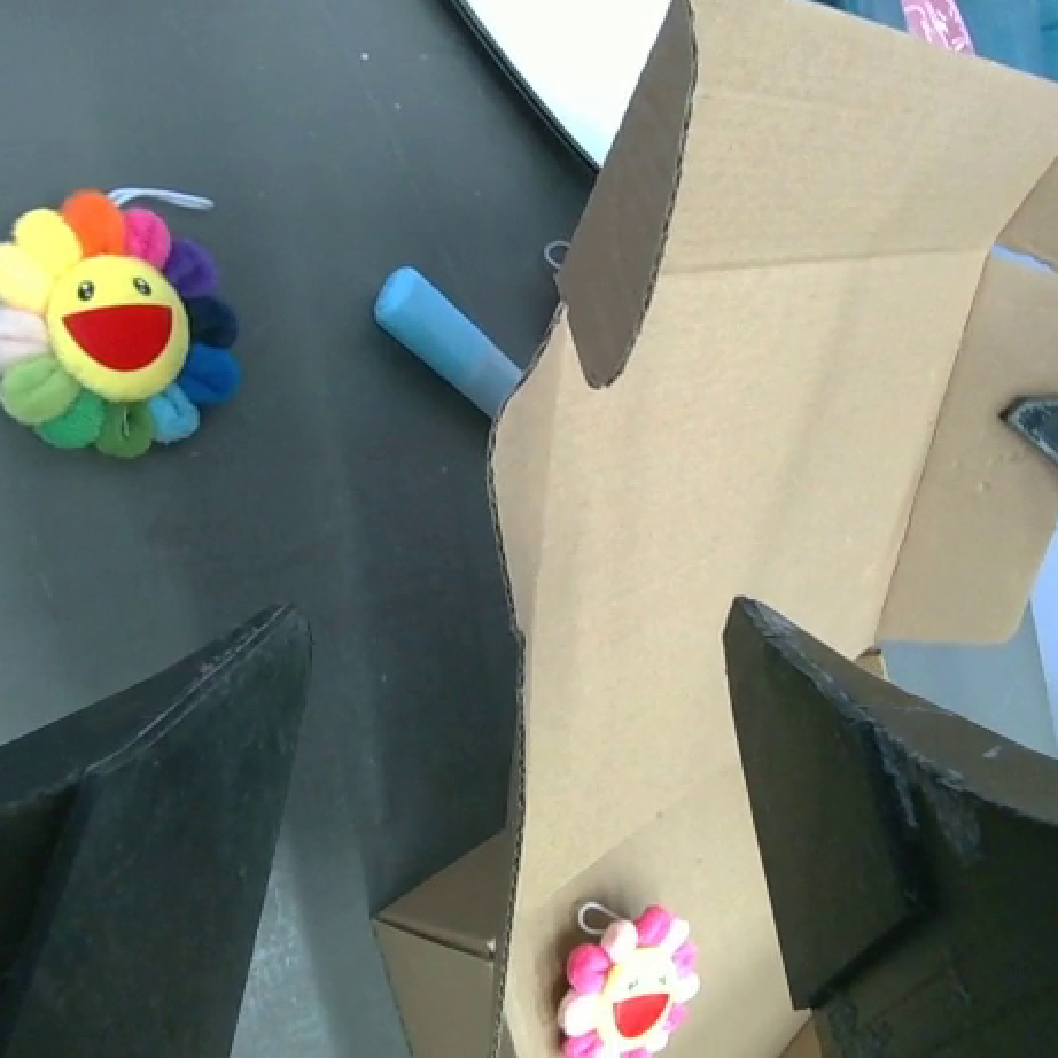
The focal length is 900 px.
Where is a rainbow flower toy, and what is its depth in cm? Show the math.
Pixel: (106, 336)
Edge pixels: (71, 195), (135, 456)
Size in pixels = sqrt((135 - 71)^2 + (456 - 195)^2) = 269 px
Real size: about 7.2 cm
Distance = focal length * real size / size in pixels = 900 * 7.2 / 269 = 24.1 cm
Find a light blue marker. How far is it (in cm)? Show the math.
Pixel: (416, 313)
Edge pixels: (427, 363), (467, 319)
Size in pixels = sqrt((467 - 427)^2 + (363 - 319)^2) = 59 px
Real size: about 2.2 cm
Distance = focal length * real size / size in pixels = 900 * 2.2 / 59 = 33.6 cm
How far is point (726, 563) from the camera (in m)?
0.274
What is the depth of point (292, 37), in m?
0.315
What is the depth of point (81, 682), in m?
0.243
